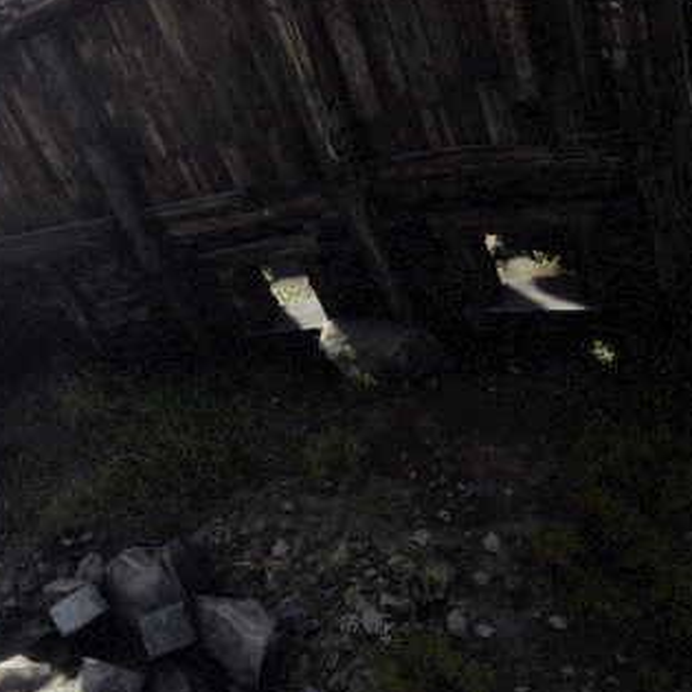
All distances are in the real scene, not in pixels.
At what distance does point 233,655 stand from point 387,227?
384cm

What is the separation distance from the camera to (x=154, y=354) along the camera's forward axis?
8783 millimetres

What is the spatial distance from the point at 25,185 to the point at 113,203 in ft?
4.03

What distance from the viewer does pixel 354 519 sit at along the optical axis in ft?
20.6

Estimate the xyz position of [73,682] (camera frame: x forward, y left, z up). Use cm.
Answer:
(526, 206, -248)

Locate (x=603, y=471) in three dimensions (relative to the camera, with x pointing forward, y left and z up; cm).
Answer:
(607, -191, -92)

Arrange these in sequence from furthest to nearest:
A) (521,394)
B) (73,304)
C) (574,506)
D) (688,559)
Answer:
(73,304), (521,394), (574,506), (688,559)

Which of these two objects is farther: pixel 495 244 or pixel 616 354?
pixel 495 244

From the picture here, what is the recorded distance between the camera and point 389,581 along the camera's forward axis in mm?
5809

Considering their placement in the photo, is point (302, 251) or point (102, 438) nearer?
point (302, 251)

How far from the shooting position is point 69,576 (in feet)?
21.3

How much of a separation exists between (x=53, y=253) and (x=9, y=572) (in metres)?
3.53

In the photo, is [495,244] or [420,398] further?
[495,244]

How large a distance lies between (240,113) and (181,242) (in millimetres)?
1768

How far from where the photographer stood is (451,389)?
23.3ft

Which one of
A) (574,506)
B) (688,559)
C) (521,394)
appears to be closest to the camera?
(688,559)

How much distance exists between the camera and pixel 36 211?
7.57 meters

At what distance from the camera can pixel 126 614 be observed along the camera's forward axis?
5632mm

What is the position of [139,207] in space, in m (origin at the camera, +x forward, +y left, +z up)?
(7.09, 2.20, 1.48)

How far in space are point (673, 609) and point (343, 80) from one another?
4.42m

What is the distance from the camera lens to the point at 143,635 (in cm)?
531

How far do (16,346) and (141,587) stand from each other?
5.13 meters

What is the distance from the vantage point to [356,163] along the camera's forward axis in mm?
6295
